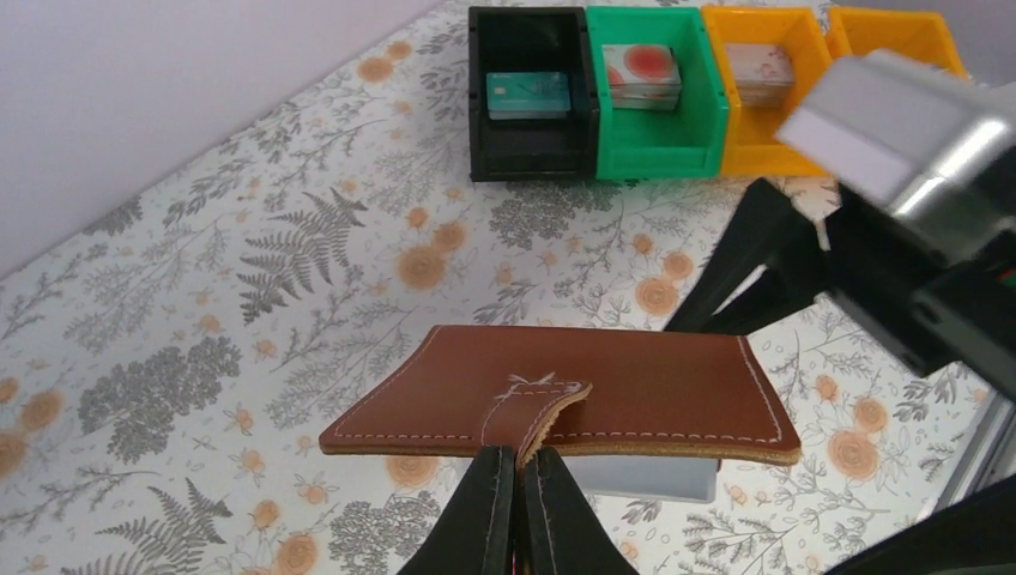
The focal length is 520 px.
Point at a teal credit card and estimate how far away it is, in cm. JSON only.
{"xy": [527, 95], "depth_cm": 56.0}
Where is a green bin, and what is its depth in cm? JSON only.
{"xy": [667, 152], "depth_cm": 49.6}
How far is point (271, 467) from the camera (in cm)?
40.7
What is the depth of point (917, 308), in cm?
15.4
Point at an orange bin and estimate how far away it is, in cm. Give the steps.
Location: (912, 32)
Edge pixels: (829, 25), (954, 46)
Size in the image = √((954 - 829)² + (46 - 25)²) = 127 px
True size ≈ 12.7 cm
Distance from the camera = focal length · true size / size in the image = 520 · 12.7 / 127 = 52.0 cm
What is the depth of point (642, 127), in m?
0.565
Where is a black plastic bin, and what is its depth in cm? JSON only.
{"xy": [524, 38], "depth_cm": 54.9}
